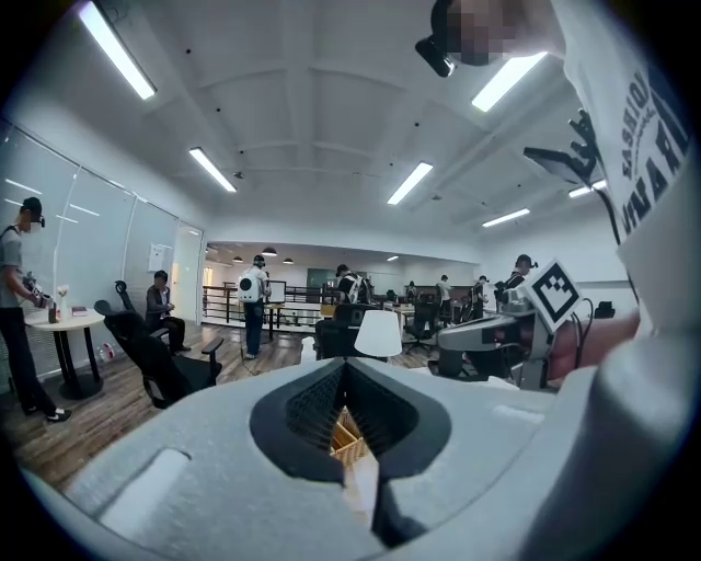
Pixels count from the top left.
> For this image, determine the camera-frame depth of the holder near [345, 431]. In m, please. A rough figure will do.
0.3 m
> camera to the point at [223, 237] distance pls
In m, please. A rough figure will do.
3.4 m
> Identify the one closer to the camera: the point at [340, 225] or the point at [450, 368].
the point at [450, 368]
